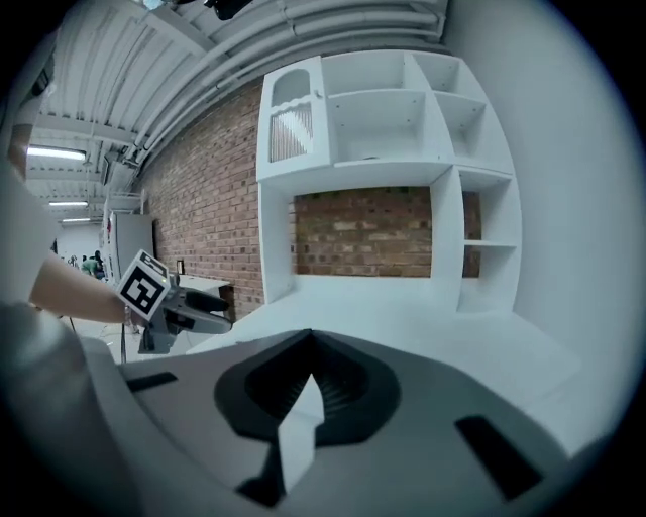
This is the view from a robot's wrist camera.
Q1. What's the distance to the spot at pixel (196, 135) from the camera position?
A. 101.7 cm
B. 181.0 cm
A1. A

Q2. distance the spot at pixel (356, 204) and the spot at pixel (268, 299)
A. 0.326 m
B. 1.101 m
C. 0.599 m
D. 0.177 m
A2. C

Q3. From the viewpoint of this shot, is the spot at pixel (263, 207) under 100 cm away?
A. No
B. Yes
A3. B

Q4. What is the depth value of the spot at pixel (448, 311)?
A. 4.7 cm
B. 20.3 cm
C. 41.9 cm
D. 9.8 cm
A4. C

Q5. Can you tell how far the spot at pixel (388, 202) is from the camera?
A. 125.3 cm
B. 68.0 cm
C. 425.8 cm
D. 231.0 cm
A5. B

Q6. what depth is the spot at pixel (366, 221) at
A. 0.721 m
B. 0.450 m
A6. A

